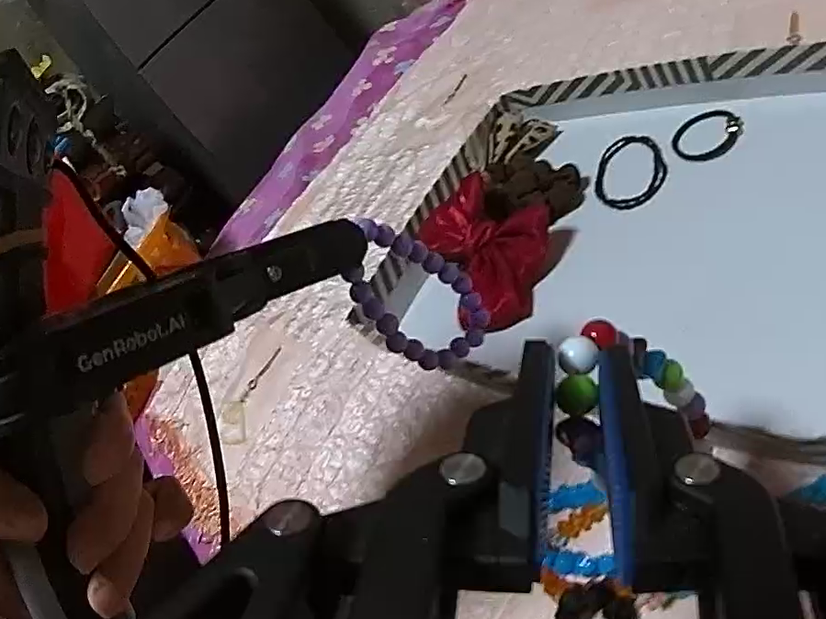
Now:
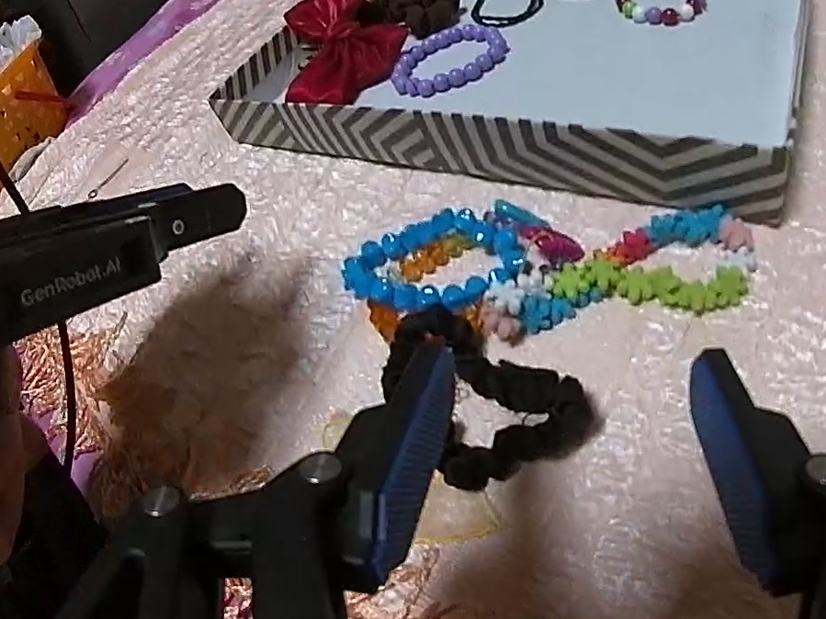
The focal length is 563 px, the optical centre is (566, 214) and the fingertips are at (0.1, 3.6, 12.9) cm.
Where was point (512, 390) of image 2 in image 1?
out of view
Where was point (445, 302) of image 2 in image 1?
[603, 575]
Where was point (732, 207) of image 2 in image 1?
out of view
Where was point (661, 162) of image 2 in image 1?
[798, 448]
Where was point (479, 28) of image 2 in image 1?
[604, 210]
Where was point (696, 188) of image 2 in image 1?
out of view
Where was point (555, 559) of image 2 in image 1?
out of view
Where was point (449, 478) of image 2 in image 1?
out of view
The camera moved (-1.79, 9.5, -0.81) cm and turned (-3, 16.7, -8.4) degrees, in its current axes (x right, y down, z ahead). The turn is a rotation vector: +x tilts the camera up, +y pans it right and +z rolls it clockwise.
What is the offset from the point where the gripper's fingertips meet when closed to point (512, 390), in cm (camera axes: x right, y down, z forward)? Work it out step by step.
Same point in image 1: out of view, so can't triangulate
Depth ≈ 16.6 cm
Right of the camera ≈ -1.7 cm
Down from the camera ≈ 5.4 cm
Offset = (right, down, depth) − fingertips = (-1.7, 5.4, 16.6) − (0.1, 3.6, 12.9) = (-1.8, 1.8, 3.7) cm
Is that point where the fingertips would close? no
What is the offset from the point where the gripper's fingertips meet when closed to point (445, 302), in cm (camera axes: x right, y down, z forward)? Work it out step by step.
Same point in image 1: (603, 575)
Lens distortion: too large to triangulate
Depth ≈ 19.4 cm
Right of the camera = (x − centre x) × depth / focal length = (445 − 566) × 19.4 / 563 = -4.2 cm
Down from the camera = (y − centre y) × depth / focal length = (302 − 214) × 19.4 / 563 = 3.0 cm
Offset = (right, down, depth) − fingertips = (-4.2, 3.0, 19.4) − (0.1, 3.6, 12.9) = (-4.3, -0.6, 6.5) cm
Is that point where the fingertips would close? no
